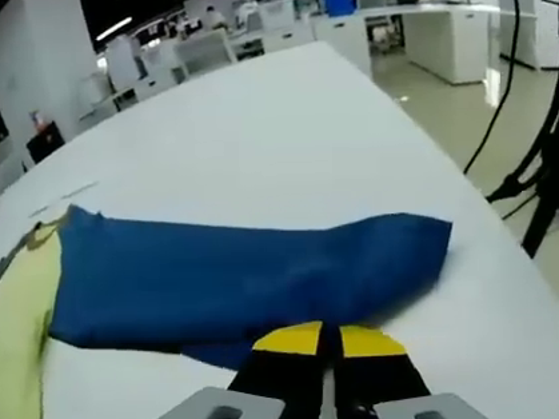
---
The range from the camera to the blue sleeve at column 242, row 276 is 15.7 cm.
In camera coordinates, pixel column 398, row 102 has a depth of 208.1 cm.
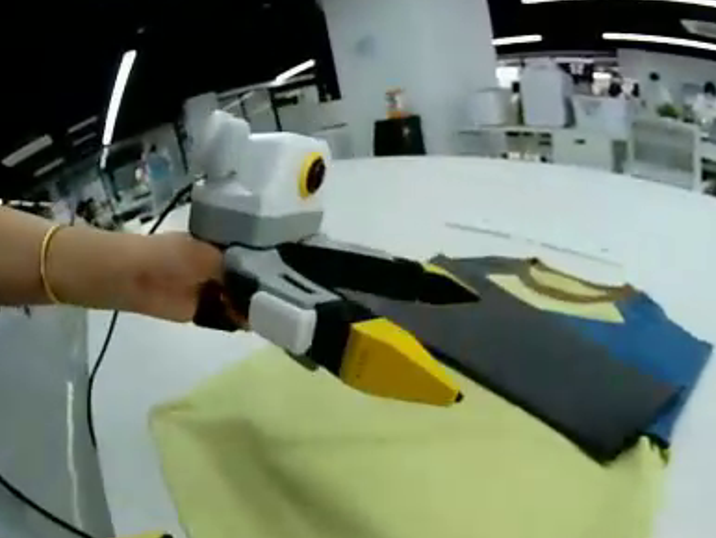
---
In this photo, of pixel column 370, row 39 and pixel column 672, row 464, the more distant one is pixel column 370, row 39.
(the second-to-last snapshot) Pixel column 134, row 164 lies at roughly 39.2 cm from the camera.
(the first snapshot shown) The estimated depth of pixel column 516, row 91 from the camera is 175.1 cm.
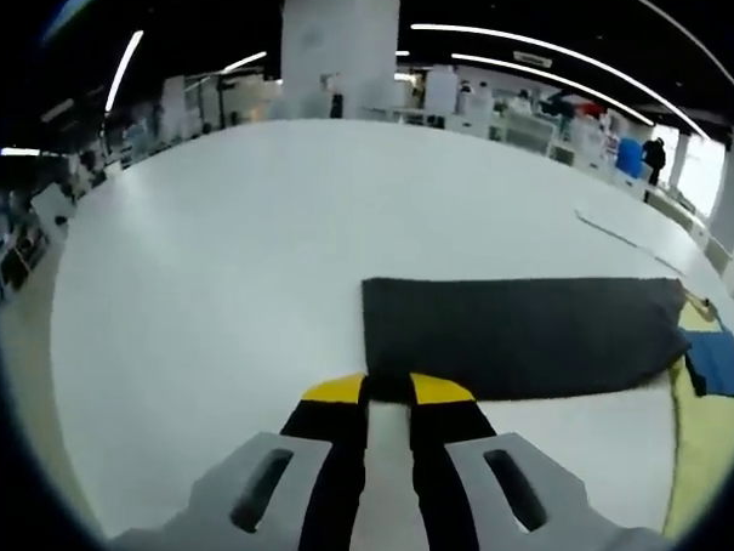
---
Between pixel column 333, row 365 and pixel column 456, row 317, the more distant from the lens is pixel column 456, row 317.
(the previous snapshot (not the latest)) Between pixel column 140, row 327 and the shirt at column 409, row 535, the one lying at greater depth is pixel column 140, row 327.
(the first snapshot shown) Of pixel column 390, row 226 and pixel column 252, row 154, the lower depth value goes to pixel column 390, row 226.
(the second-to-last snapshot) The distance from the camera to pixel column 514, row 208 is 65.3 cm.
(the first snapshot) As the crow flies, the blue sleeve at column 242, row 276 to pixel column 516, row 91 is 290.9 cm.
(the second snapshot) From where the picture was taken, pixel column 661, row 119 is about 155.8 cm away.
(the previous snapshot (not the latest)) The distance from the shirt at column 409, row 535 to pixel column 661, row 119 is 232.6 cm.
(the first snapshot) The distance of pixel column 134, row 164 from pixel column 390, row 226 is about 38.8 cm.
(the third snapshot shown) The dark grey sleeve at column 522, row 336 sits 14.2 cm from the camera.
